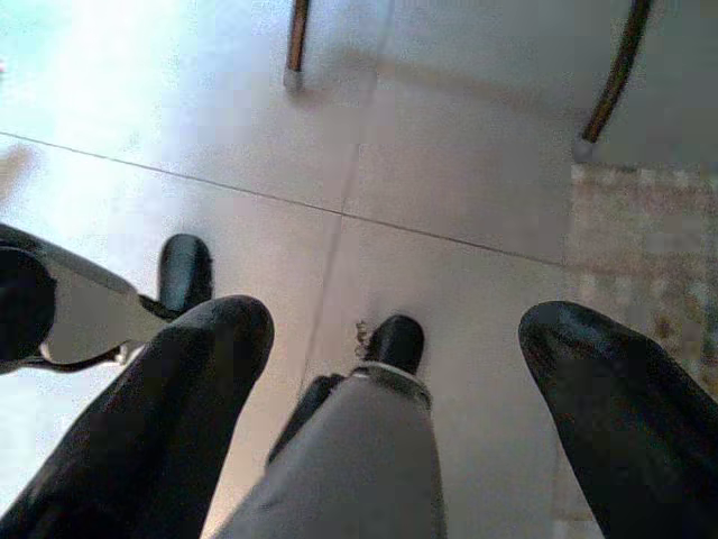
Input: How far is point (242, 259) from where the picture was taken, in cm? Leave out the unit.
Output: 61.4
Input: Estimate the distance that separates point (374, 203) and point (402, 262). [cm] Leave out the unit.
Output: 8.7
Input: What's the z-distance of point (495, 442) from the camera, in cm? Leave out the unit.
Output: 61.3
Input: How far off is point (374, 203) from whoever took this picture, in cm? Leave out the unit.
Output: 61.3
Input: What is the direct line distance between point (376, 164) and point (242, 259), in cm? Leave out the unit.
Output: 22.1
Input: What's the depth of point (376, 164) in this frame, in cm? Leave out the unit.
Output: 61.3
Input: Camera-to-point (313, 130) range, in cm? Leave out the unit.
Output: 61.4
